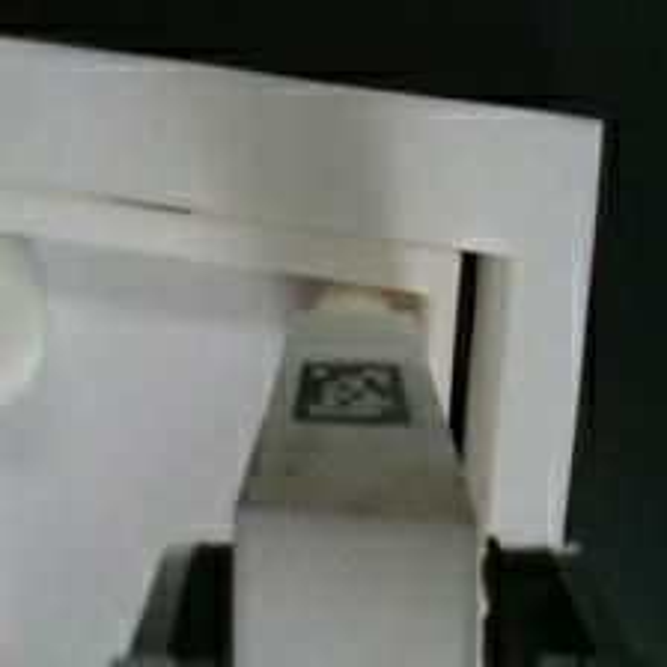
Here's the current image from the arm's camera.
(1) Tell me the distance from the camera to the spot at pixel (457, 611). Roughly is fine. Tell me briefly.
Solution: 60 millimetres.
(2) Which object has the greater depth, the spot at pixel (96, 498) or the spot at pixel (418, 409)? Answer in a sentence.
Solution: It would be the spot at pixel (96, 498).
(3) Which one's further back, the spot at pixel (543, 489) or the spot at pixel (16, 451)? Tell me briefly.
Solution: Farther: the spot at pixel (16, 451)
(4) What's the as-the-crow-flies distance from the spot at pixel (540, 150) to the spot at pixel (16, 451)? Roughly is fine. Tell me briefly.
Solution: Somewhere around 171 millimetres.
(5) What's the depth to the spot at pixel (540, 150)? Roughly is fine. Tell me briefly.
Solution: Depth: 117 millimetres.
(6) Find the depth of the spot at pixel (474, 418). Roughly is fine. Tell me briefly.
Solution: Around 137 millimetres.
